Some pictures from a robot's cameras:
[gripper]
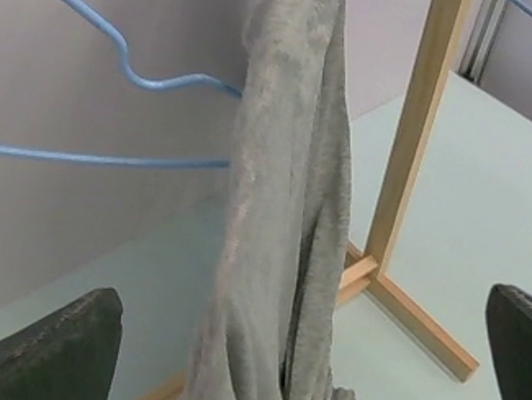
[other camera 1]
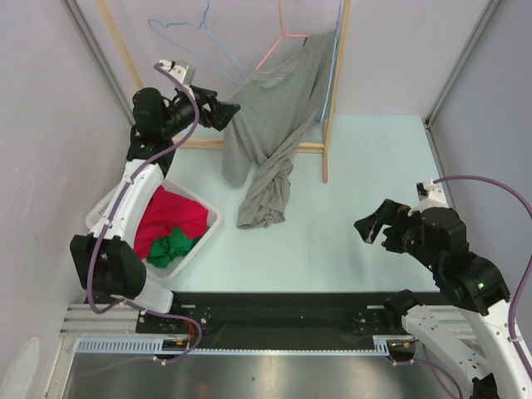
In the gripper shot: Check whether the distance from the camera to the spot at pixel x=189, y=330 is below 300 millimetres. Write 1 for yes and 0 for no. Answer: 0
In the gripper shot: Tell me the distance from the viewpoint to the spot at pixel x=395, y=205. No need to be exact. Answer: 555 millimetres
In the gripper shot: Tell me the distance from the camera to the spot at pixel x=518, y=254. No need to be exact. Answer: 689 millimetres
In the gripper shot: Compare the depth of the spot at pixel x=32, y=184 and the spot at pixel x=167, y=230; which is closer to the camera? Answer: the spot at pixel x=32, y=184
